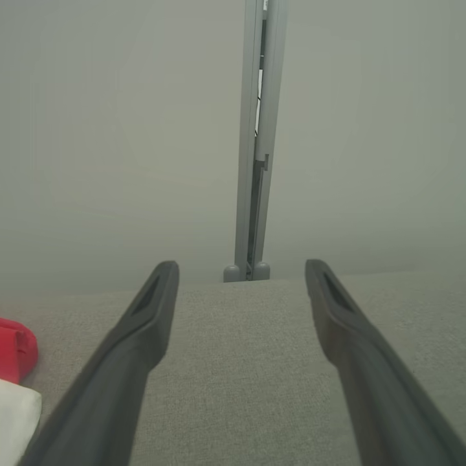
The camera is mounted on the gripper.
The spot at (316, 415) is 0.0 cm above the table.
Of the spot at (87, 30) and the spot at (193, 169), the spot at (193, 169) is lower.
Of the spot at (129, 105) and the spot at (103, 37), the spot at (103, 37) is higher.
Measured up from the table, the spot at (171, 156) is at 14.4 cm.
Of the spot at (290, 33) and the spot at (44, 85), the spot at (44, 85) is lower.
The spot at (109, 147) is 16.0 cm above the table.
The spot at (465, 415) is 0.0 cm above the table.
